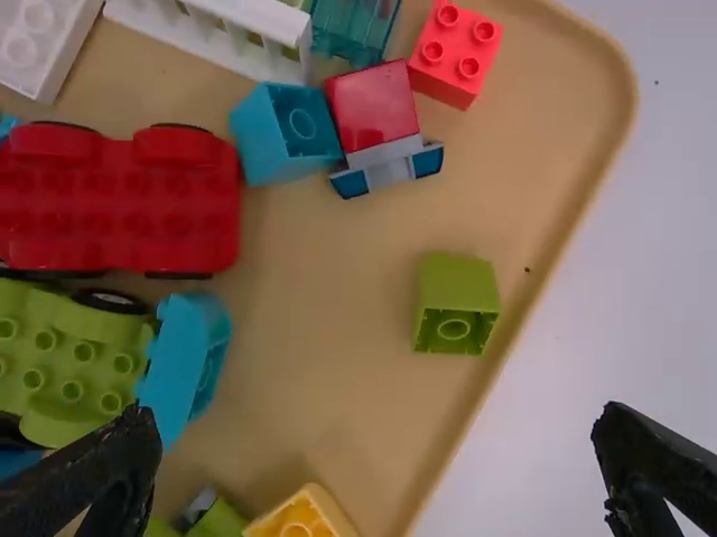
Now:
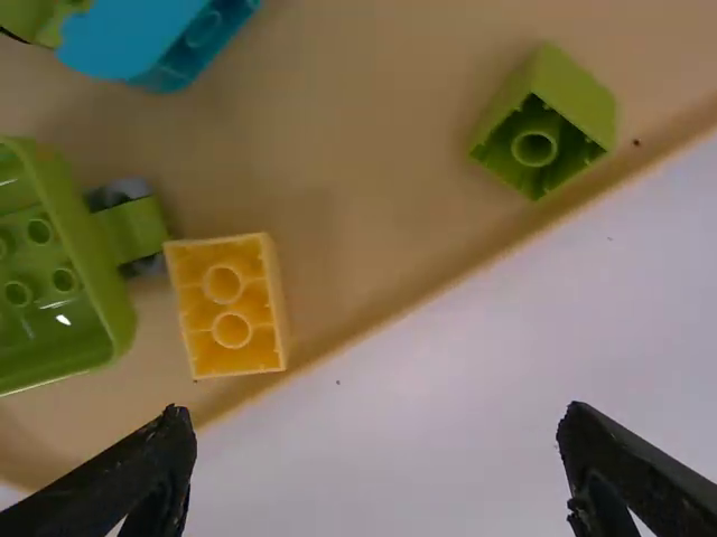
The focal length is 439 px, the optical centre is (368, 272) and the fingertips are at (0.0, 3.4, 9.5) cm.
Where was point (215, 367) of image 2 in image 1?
out of view
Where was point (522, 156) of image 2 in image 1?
[449, 334]
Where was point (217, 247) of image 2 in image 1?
[280, 514]
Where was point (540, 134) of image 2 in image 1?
[453, 321]
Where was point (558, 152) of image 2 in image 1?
[471, 325]
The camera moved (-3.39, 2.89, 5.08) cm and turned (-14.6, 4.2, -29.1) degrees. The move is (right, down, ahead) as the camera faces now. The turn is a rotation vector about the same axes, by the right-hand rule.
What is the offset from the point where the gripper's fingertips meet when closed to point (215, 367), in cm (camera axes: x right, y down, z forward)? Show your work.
In image 1: out of view, so can't triangulate
Depth ≈ 15.2 cm
Right of the camera = (x - centre x) × depth / focal length = (215 - 368) × 15.2 / 439 = -5.3 cm
Down from the camera = (y - centre y) × depth / focal length = (367 - 272) × 15.2 / 439 = 3.3 cm
Offset = (right, down, depth) - fingertips = (-5.3, 3.3, 15.2) - (0.0, 3.4, 9.5) = (-5.3, -0.1, 5.7) cm
Would closing now pinch that exact spot? no
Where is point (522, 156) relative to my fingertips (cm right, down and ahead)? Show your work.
In image 1: (449, 334)
Lens distortion: small
Without the rotation = (449, 334) rotated by (14.6, -4.2, 29.1) degrees = (405, 249)
Parallax in x = 405 - 522 = -117 px
Pixels from centre = 405 - 368 = 37 px
Depth = (focal length × move right - pixels from centre × move ahead) / parallax = (439 × (-3.39) - 37 × 5.08) / (-117) = (-1488.21 - 187.96) / (-117) = -1676.17 / (-117) = 14.3 cm
Right of the camera = (x - centre x) × depth / focal length = (522 - 368) × 14.3 / 439 = 5.0 cm
Down from the camera = (y - centre y) × depth / focal length = (156 - 272) × 14.3 / 439 = -3.8 cm
Offset = (right, down, depth) - fingertips = (5.0, -3.8, 14.3) - (0.0, 3.4, 9.5) = (5.0, -7.2, 4.8) cm
Would closing now pinch that exact spot? no
